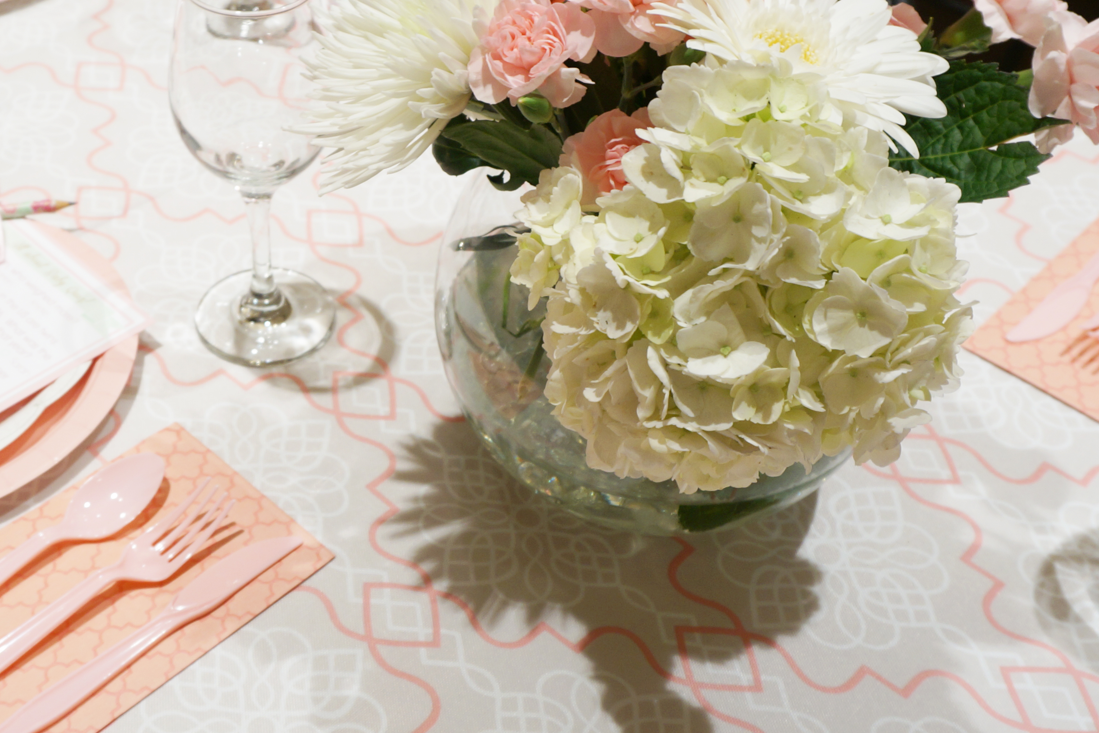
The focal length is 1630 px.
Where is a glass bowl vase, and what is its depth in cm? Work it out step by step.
Location: (520, 400)
Opposite edges: (440, 249), (695, 529)
Size in pixels = sqrt((695 - 440)^2 + (529 - 249)^2) = 379 px
Physical size ≈ 16.5 cm
Distance from the camera = focal length * physical size / size in pixels = 1630 * 16.5 / 379 = 71.0 cm
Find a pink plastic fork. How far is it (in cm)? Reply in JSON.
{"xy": [128, 568], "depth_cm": 69.9}
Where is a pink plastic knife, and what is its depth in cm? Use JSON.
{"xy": [135, 646], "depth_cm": 67.7}
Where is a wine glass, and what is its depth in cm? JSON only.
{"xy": [251, 143], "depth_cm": 75.1}
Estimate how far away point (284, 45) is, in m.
0.715
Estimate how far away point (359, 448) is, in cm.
76.9
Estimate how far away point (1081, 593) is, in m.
0.714
